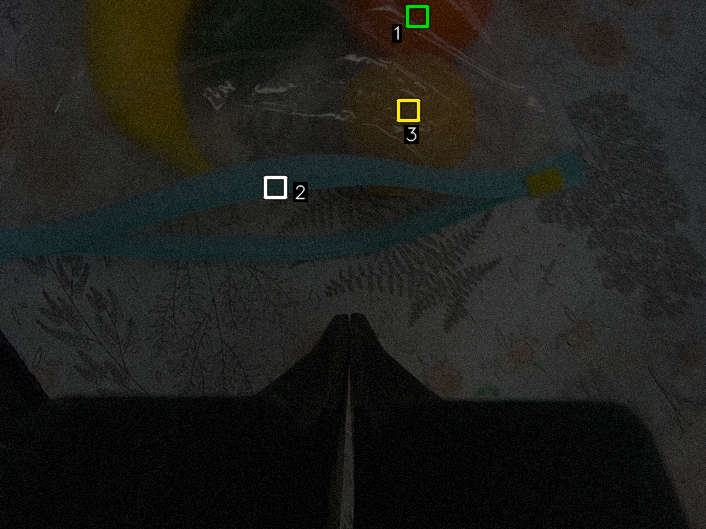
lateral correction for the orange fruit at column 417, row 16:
right
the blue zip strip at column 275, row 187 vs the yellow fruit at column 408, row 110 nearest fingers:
the blue zip strip
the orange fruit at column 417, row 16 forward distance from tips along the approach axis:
135 mm
